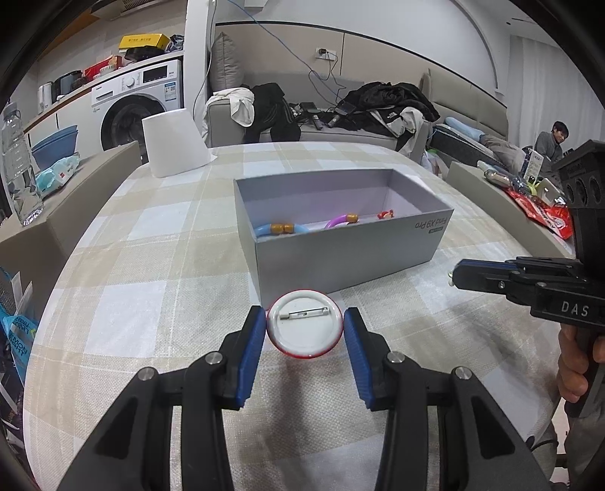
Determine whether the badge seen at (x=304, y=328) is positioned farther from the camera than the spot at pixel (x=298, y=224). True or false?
false
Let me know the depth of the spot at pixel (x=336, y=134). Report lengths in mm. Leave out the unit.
1120
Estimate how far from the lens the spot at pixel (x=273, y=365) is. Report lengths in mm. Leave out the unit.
134
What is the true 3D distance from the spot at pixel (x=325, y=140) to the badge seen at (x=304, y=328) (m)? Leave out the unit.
1.209
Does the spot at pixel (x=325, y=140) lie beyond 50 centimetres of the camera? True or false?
true
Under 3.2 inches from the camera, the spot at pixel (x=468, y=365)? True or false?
false
